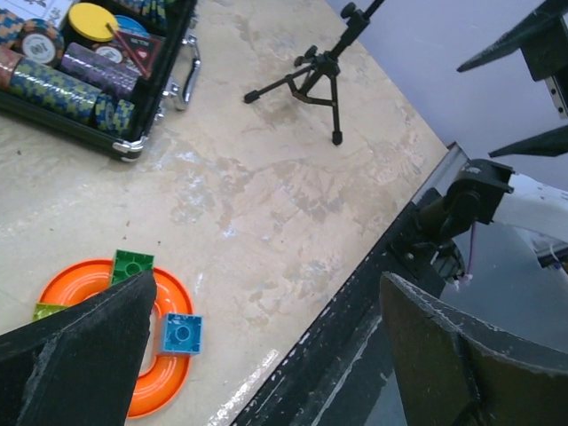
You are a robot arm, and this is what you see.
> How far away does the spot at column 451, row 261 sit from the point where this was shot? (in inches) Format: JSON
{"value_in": 24.0}
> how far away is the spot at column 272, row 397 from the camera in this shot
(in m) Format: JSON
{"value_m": 0.371}
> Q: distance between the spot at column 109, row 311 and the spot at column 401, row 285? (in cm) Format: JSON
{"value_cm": 8.8}
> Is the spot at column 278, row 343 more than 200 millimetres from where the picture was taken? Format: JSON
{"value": true}
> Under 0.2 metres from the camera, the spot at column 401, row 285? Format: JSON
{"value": true}
